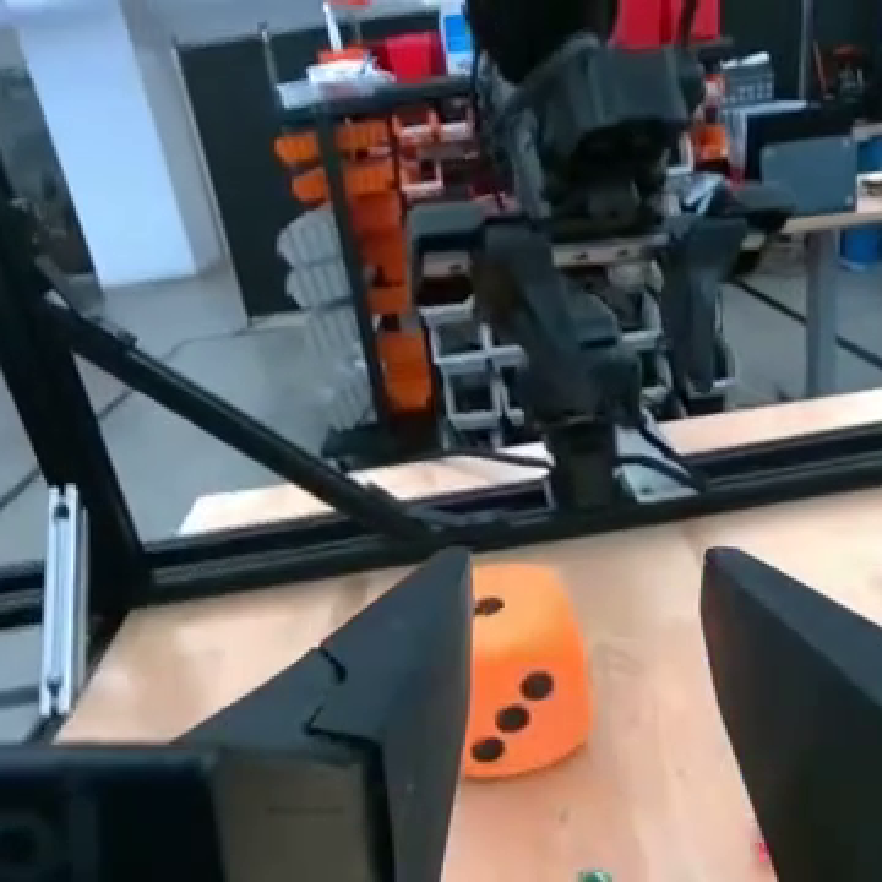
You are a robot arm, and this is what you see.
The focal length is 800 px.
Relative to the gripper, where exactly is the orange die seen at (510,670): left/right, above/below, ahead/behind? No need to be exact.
10 millimetres to the left, 173 millimetres down and 216 millimetres forward in the hand's frame.
